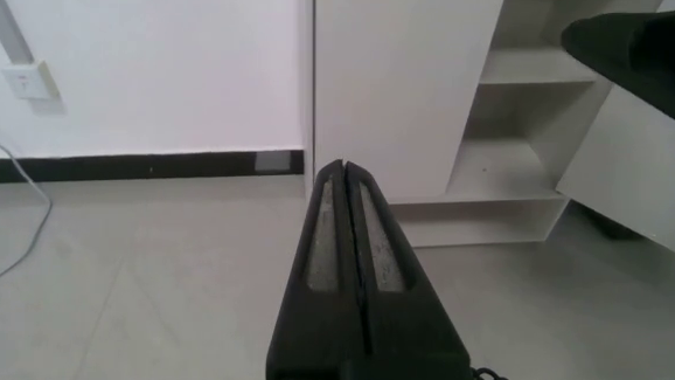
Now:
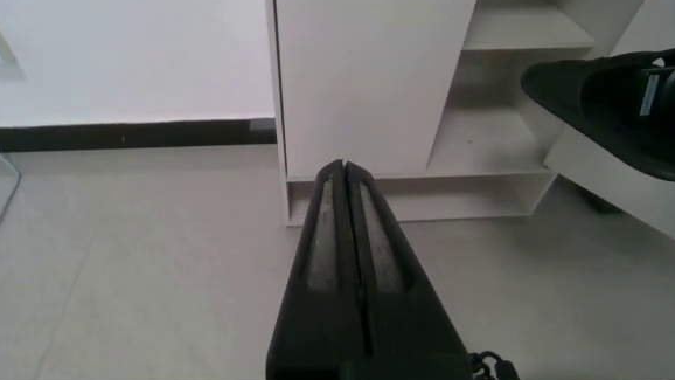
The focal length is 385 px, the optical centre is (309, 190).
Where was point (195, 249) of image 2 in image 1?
[222, 273]
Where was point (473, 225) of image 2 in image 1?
[490, 250]
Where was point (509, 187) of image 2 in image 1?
[523, 214]
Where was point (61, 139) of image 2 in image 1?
[92, 169]
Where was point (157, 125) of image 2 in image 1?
[184, 156]
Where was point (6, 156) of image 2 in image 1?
[39, 185]
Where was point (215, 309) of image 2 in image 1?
[243, 331]
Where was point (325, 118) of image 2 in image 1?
[353, 145]
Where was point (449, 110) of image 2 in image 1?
[466, 140]
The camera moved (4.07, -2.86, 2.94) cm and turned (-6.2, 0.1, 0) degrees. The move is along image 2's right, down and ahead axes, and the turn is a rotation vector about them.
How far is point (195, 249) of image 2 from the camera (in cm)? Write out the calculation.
Same point in image 1: (222, 273)
Lens distortion: small
With the camera's turn undone = (222, 273) rotated by (6.2, -0.1, 0) degrees = (223, 230)
Parallax in x = 223 - 195 = 28 px
Pixels from centre = 223 - 309 = -86 px
Depth = (focal length · move right - pixels from centre · move ahead) / parallax = (385 · 4.07 - (-86) · 2.94) / 28 = (1566.95 - (-252.84)) / 28 = 1819.79 / 28 = 65.0 cm
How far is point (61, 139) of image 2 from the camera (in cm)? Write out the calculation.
Same point in image 1: (92, 169)
Lens distortion: small
With the camera's turn undone = (92, 169) rotated by (6.2, -0.1, 0) degrees = (89, 127)
Parallax in x = 89 - 61 = 28 px
Pixels from centre = 89 - 309 = -220 px
Depth = (focal length · move right - pixels from centre · move ahead) / parallax = (385 · 4.07 - (-220) · 2.94) / 28 = (1566.95 - (-646.8)) / 28 = 2213.75 / 28 = 79.1 cm
